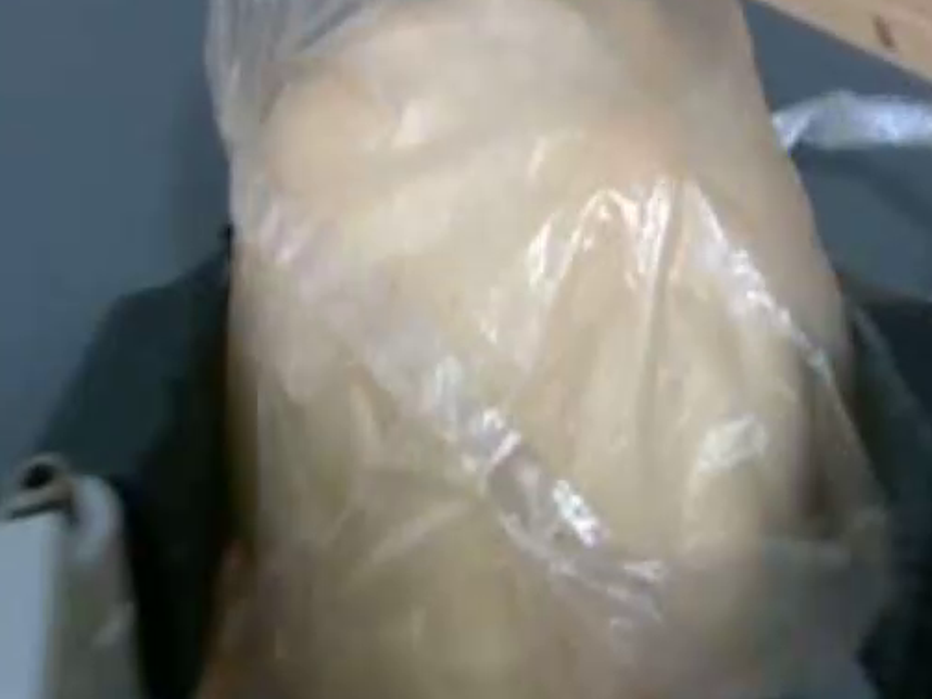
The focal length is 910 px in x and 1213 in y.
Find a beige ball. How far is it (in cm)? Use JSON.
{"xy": [538, 312], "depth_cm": 8.8}
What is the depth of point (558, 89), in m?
0.095
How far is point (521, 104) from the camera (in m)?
0.094
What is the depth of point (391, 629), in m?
0.091
